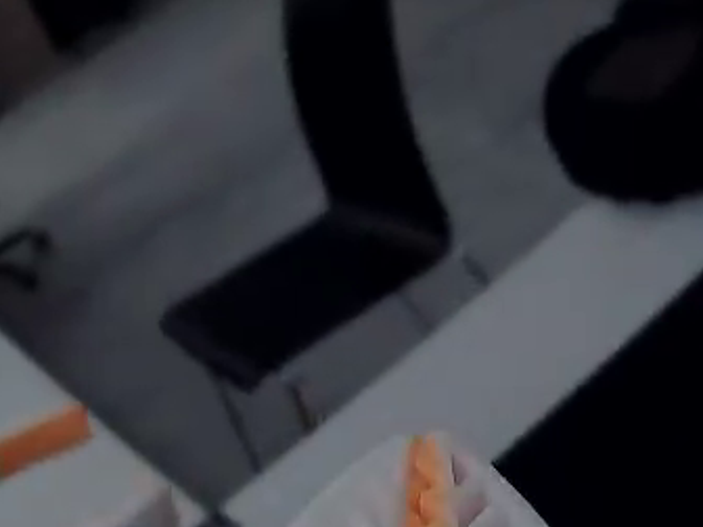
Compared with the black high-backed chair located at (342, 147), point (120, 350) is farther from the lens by 1.6 m.
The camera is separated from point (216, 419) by 2.9 m.
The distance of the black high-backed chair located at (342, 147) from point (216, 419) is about 1.2 m.
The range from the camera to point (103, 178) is 5.1 m.
